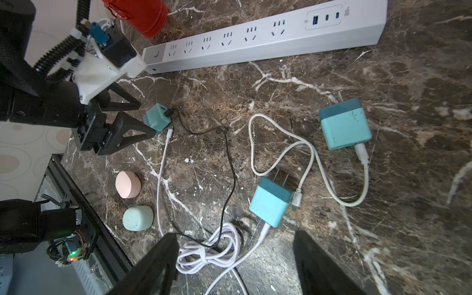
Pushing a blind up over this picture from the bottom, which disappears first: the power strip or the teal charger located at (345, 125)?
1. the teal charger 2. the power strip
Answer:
1
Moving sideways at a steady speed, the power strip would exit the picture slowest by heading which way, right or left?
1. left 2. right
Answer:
1
